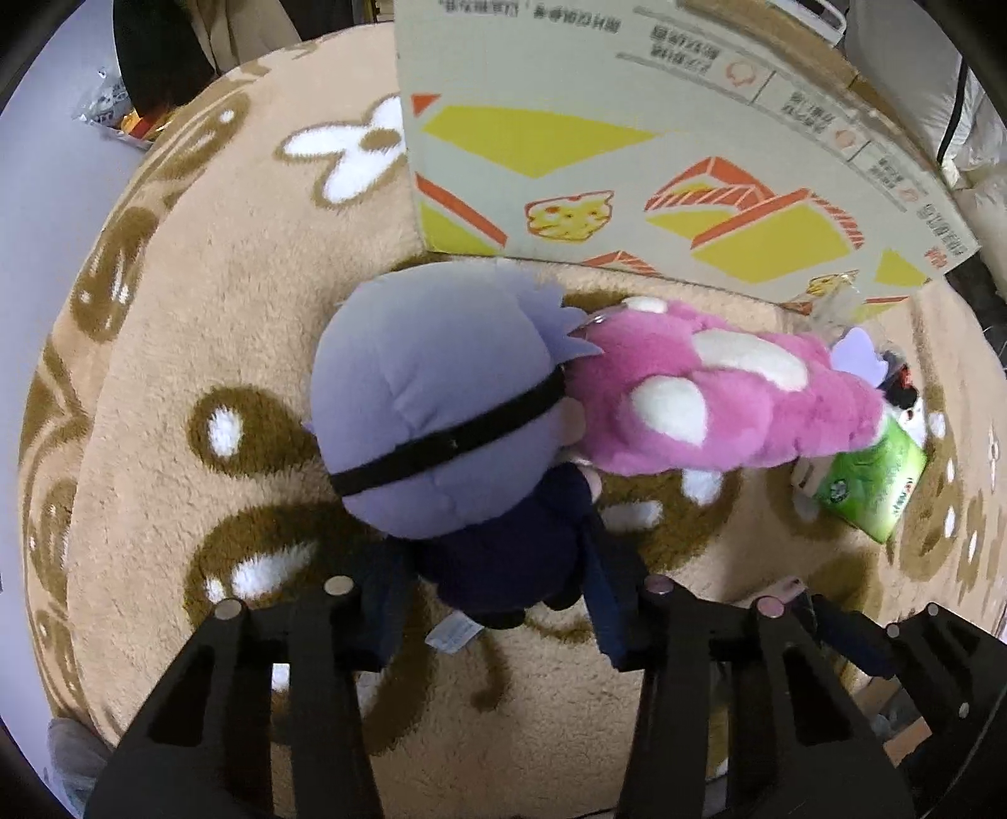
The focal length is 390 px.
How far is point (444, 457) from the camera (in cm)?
7.9
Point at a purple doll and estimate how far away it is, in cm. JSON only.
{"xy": [442, 416], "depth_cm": 7.8}
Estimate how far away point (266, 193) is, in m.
0.145
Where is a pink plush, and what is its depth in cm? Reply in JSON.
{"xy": [680, 390], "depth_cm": 8.2}
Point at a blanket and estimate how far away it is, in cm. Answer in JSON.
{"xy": [173, 487], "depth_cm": 11.7}
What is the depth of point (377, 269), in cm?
13.5
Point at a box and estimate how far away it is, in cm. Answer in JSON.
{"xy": [652, 140], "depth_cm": 7.7}
